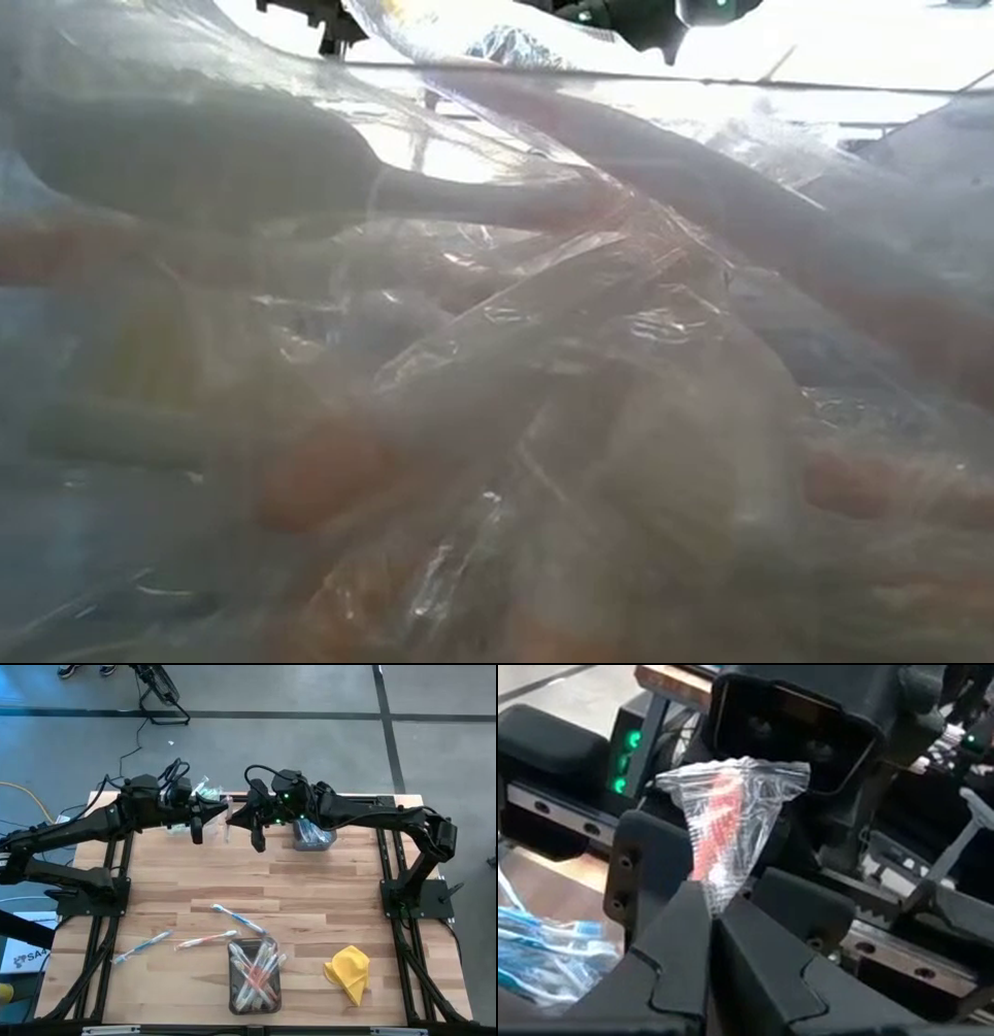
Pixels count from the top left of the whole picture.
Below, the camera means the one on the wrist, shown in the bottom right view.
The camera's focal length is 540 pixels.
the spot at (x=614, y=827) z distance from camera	0.185m
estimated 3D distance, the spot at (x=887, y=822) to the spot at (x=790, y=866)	2.088m
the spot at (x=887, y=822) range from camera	2.201m
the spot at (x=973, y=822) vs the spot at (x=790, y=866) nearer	the spot at (x=790, y=866)
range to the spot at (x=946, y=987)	0.186m
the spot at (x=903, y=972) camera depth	0.188m
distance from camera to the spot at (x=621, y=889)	0.181m
